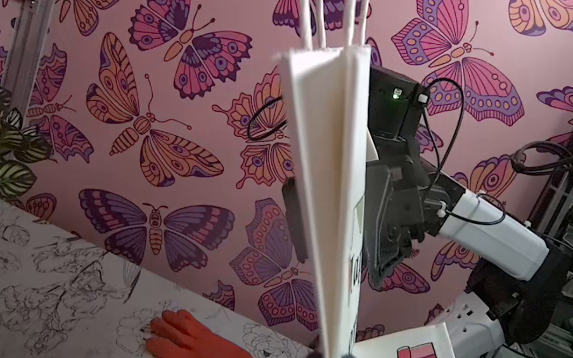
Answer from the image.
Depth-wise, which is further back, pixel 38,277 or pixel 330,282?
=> pixel 38,277
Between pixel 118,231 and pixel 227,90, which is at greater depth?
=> pixel 118,231
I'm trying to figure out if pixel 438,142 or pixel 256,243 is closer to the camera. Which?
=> pixel 438,142
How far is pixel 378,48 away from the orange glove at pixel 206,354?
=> 21.6 inches
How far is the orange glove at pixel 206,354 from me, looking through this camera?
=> 28.3 inches
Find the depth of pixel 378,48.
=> 28.4 inches
